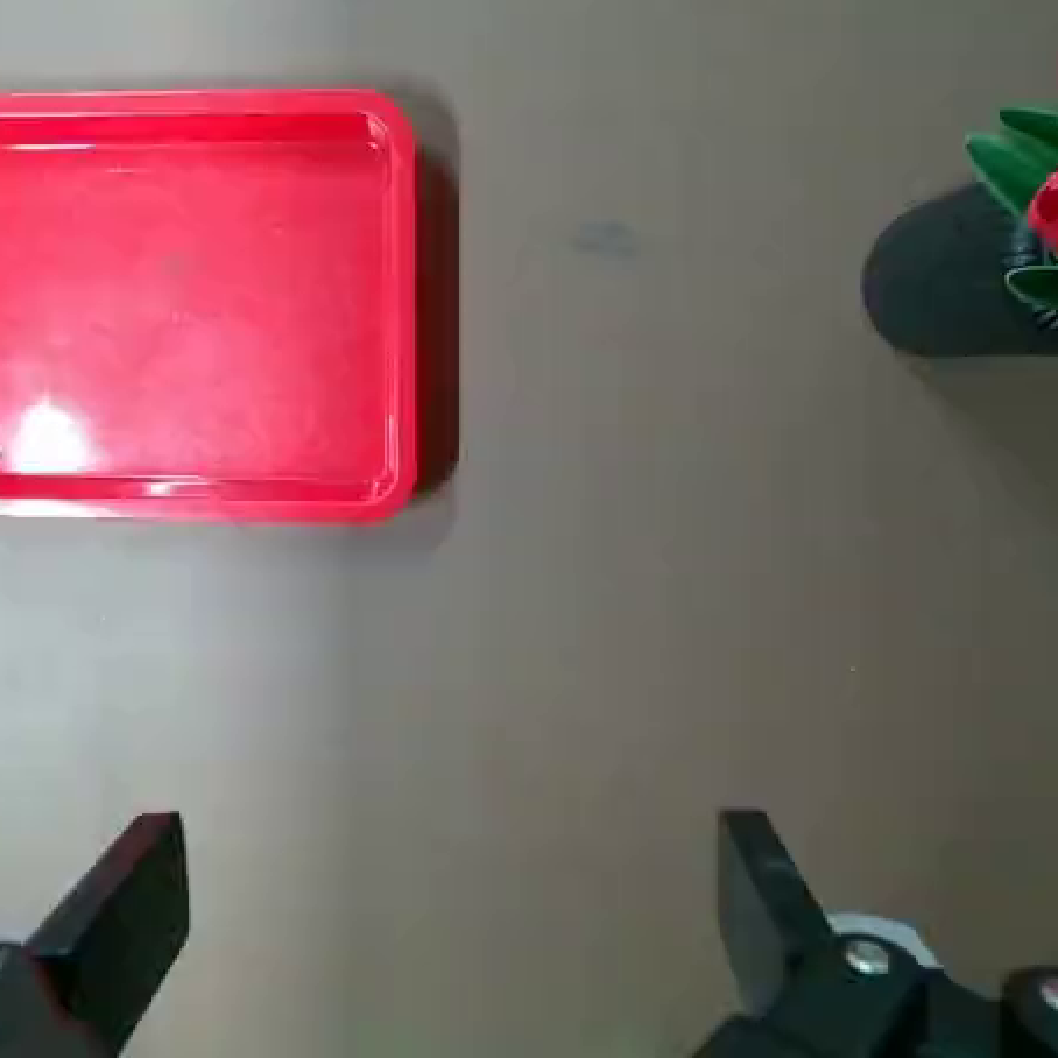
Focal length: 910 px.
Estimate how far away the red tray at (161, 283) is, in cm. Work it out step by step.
True size ~ 26.0 cm
Edges: (154, 94), (154, 516)
Size in the image = 516 - 94 = 422 px
Distance from the camera = focal length * true size / size in the image = 910 * 26.0 / 422 = 56.1 cm
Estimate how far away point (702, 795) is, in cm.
62.0
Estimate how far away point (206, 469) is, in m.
0.605
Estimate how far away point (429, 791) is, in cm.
63.2
